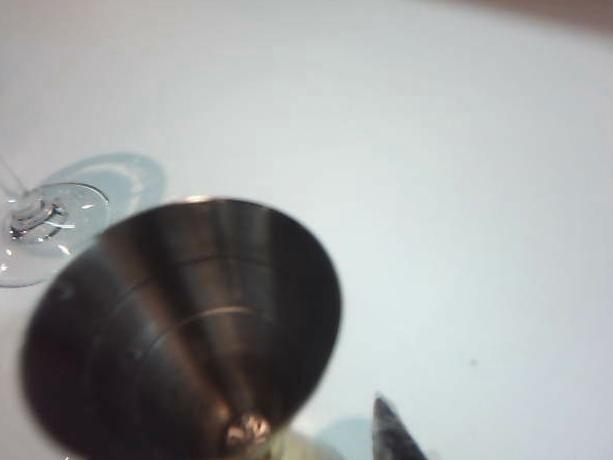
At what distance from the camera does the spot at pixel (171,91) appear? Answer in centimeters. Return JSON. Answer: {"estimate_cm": 34.9}
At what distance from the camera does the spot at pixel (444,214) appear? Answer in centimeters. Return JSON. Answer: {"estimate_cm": 24.2}
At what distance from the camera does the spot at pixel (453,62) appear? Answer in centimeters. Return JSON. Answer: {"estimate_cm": 34.5}
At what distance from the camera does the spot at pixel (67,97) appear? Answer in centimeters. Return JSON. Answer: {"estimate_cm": 35.6}
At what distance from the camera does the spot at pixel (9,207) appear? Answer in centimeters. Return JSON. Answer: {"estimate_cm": 26.4}
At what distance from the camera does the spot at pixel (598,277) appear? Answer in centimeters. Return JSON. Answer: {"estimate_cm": 20.8}
